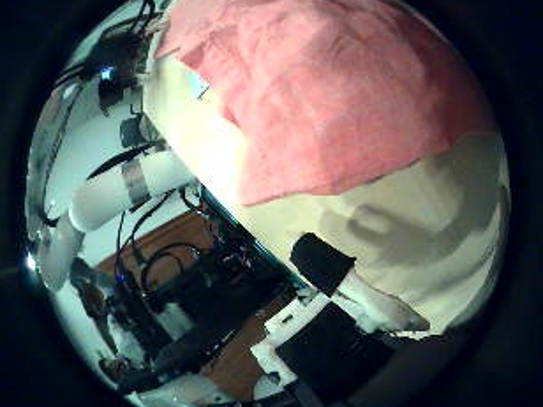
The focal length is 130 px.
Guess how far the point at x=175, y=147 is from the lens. 21.2 centimeters
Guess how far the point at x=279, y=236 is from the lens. 13.7 centimeters
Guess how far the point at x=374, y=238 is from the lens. 7.6 centimeters
